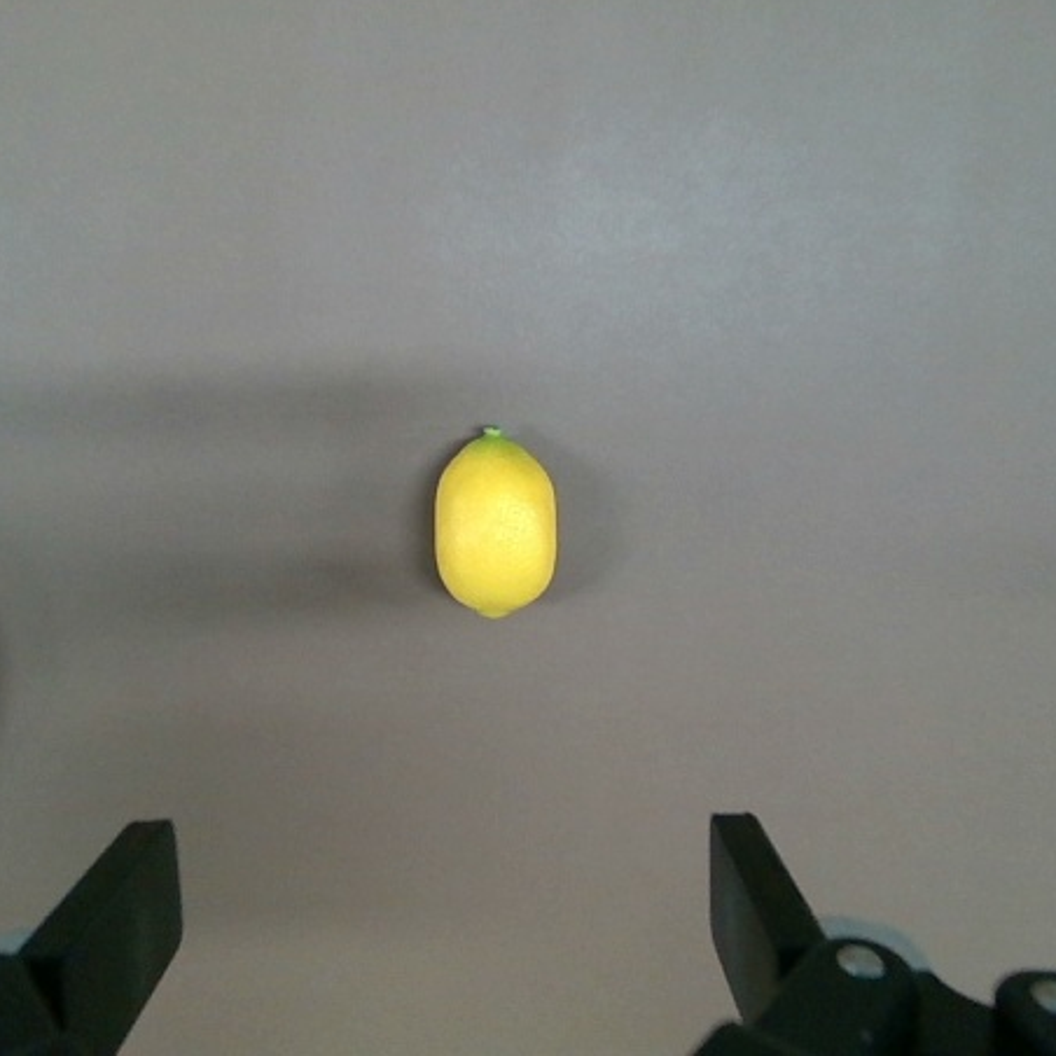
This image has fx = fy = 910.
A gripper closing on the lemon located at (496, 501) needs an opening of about 6 cm.
